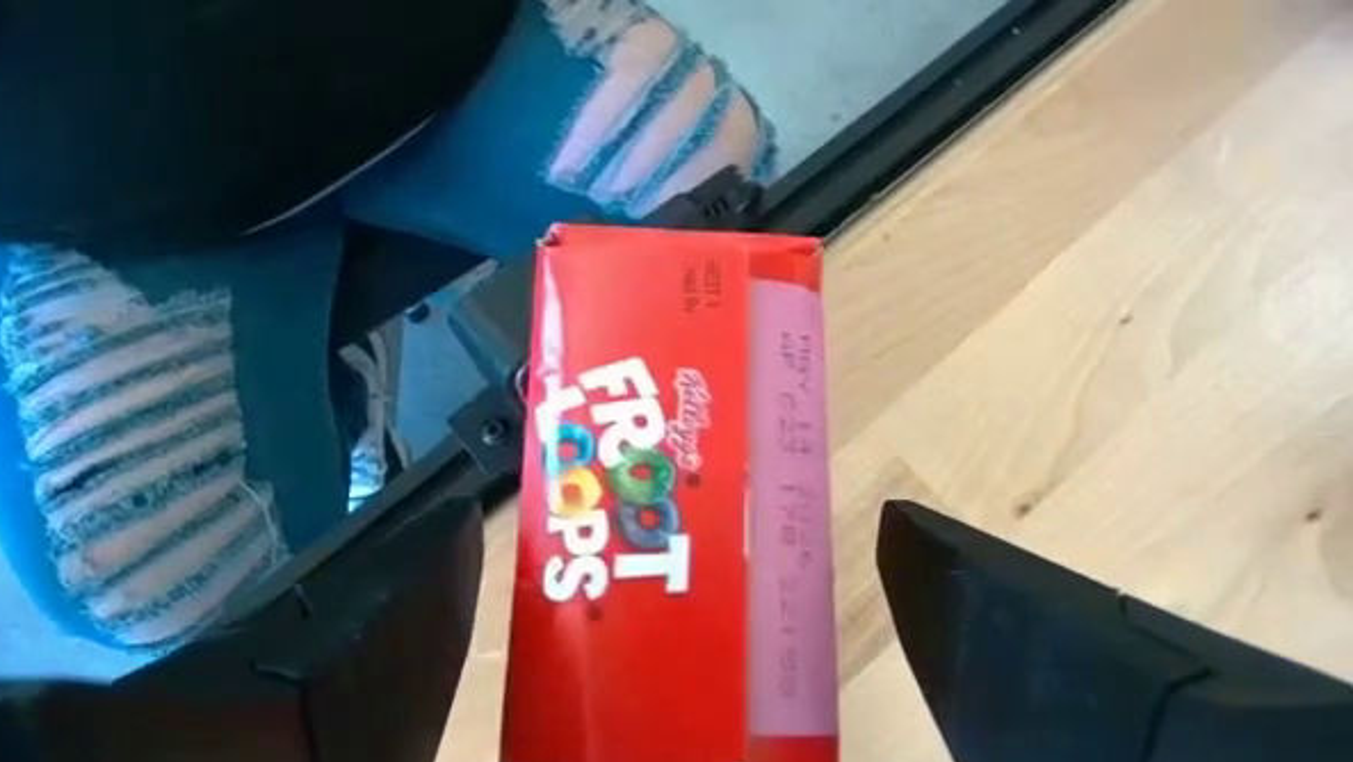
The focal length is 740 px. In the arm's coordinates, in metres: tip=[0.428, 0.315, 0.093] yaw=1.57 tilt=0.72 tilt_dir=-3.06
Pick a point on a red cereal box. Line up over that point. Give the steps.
Red cereal box: at (671, 671)
Where the gripper would land: (689, 532)
Gap right in the picture ≈ -0.003 m
Gap up in the picture ≈ -0.020 m
Picture right, in the arm's axes = (cos(yaw), sin(yaw)) = (cos(1.57), sin(1.57)) = (0.001, 1.000)
Picture up, in the arm's axes = (-sin(yaw), cos(yaw)) = (-1.000, 0.001)
Move = gap right · picture right + gap up · picture up = -0.003 · (0.001, 1.000) + (-0.020) · (-1.000, 0.001) = (0.020, -0.003) m
Goal = tip + move = (0.428, 0.315) + (0.020, -0.003) = (0.448, 0.312) m
Length of the move = √(0.020² + (-0.003)²) = 0.02022 m
Lined up before the move (within 0.02 m)? 0.02022 ≥ 0.02, so no
